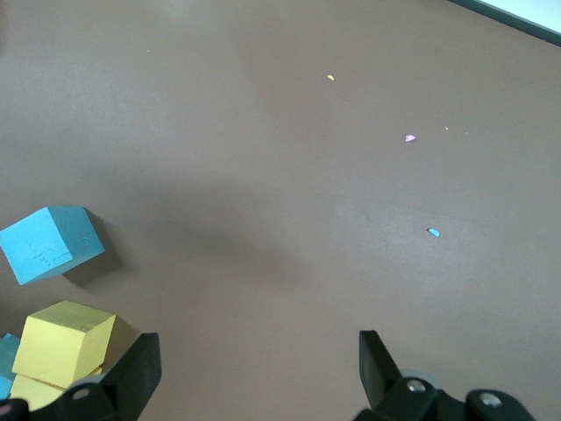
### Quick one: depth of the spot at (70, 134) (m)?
Roughly 0.393m.

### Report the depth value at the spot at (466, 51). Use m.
Roughly 0.373m.

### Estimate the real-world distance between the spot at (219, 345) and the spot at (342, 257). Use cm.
Roughly 17.4cm.

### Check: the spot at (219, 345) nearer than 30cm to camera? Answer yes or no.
No.

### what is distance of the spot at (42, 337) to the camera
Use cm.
Roughly 33.6cm.

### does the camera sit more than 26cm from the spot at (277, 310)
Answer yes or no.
Yes.

